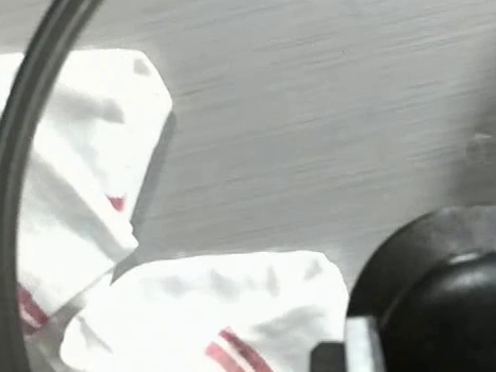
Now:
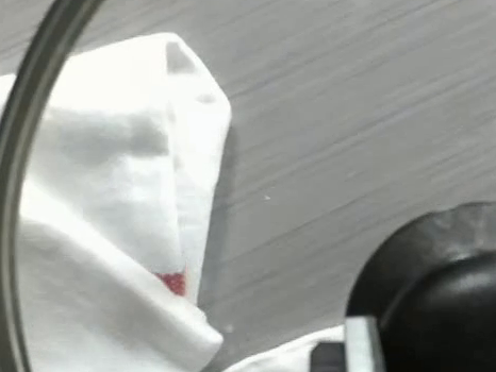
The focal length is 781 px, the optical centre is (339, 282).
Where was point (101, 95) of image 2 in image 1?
[86, 80]
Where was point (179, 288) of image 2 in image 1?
[119, 207]
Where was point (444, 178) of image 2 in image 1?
[305, 176]
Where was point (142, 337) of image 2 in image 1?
[89, 232]
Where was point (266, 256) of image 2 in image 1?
[182, 199]
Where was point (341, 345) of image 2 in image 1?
on the gripper
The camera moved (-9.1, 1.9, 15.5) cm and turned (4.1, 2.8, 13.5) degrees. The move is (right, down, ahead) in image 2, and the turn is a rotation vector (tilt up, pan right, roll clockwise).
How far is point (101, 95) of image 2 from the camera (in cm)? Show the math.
Same point in image 1: (86, 80)
Lens distortion: small
Corrected for the turn = (86, 80) rotated by (-4.1, -2.8, -13.5) degrees = (13, 204)
Parallax in y = 204 − 95 = 109 px
Pixels from centre = 204 − 282 = -78 px
Depth = (focal length × move down − pixels from centre × move ahead) / parallax = (781 × 1.9 − (-78) × 15.5) / 109 = (1483.9 − (-1209)) / 109 = 2692.9 / 109 = 24.7 cm
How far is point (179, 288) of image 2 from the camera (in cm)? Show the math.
Same point in image 1: (119, 207)
Lens distortion: small
Corrected for the turn = (119, 207) rotated by (-4.1, -2.8, -13.5) degrees = (73, 320)
Parallax in x = 73 − 179 = -106 px
Pixels from centre = 73 − 339 = -266 px
Depth = (focal length × move right − pixels from centre × move ahead) / parallax = (781 × (-9.1) − (-266) × 15.5) / (-106) = (-7107.1 − (-4123)) / (-106) = -2984.1 / (-106) = 28.2 cm
